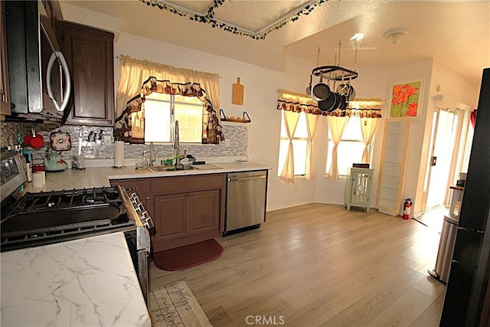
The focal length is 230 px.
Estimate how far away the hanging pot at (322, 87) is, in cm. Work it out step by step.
Opposite edges: (320, 75), (320, 101)
Actual size ~ 35.8 cm
Apparent size = 101 - 75 = 26 px
Distance = focal length * actual size / apparent size = 230 * 35.8 / 26 = 316.7 cm
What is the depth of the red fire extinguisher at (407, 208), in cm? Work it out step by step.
Opposite edges: (409, 198), (404, 219)
Actual size ~ 37.4 cm
Apparent size = sqrt((409 - 404)**2 + (219 - 198)**2) = 22 px
Distance = focal length * actual size / apparent size = 230 * 37.4 / 22 = 391.0 cm
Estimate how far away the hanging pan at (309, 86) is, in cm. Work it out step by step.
Opposite edges: (310, 74), (309, 96)
Actual size ~ 31.5 cm
Apparent size = sqrt((310 - 309)**2 + (96 - 74)**2) = 22 px
Distance = focal length * actual size / apparent size = 230 * 31.5 / 22 = 329.3 cm
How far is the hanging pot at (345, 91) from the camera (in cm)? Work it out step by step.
Opposite edges: (338, 84), (354, 99)
Actual size ~ 30.3 cm
Apparent size = sqrt((354 - 338)**2 + (99 - 84)**2) = 22 px
Distance = focal length * actual size / apparent size = 230 * 30.3 / 22 = 316.8 cm
